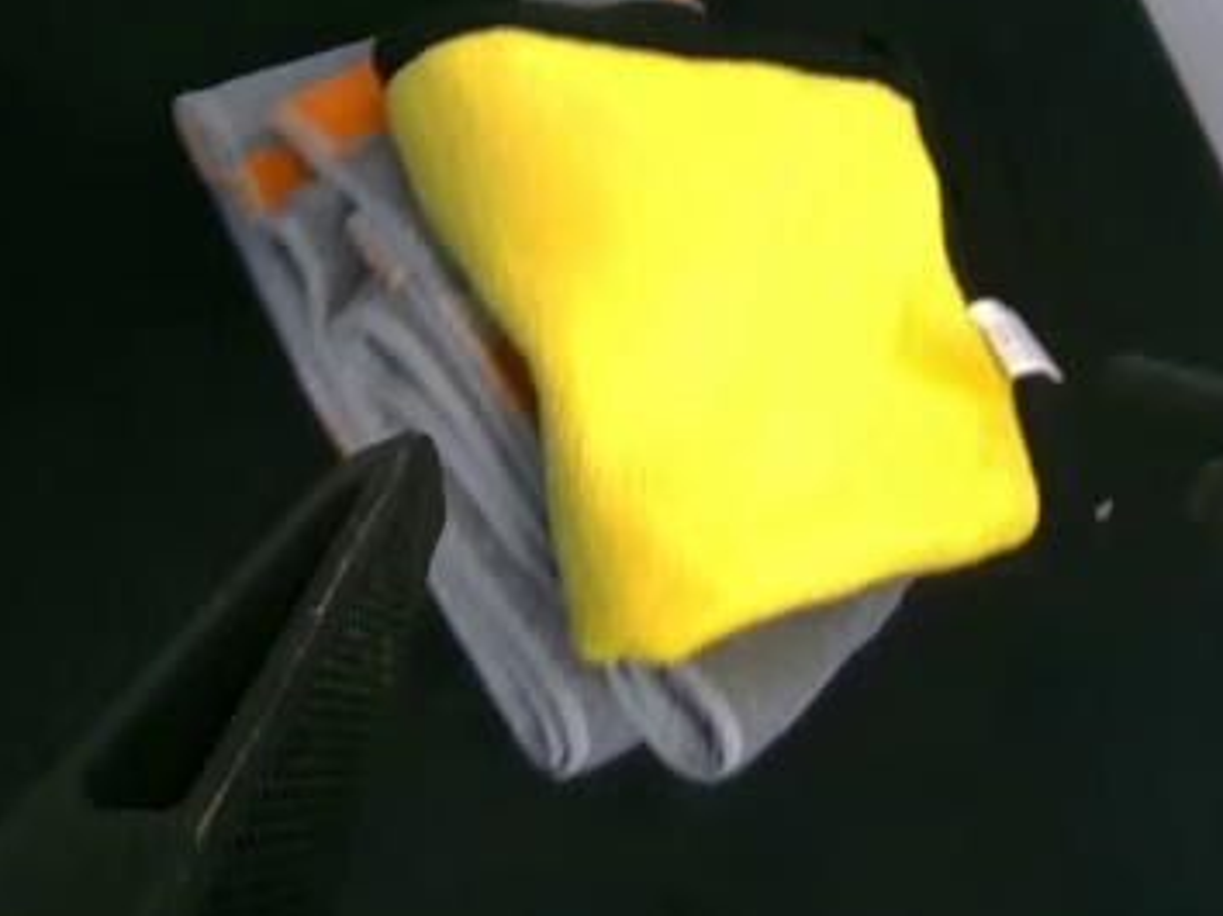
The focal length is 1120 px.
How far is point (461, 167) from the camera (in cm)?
22.8
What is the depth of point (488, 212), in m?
0.23
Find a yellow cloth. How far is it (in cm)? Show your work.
Location: (682, 202)
Edges: (628, 50), (818, 598)
Apparent span = √((818 - 628)² + (598 - 50)²) = 580 px
True span ≈ 12.6 cm
Depth = focal length · true span / apparent span = 1120 · 12.6 / 580 = 24.3 cm
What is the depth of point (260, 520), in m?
0.26
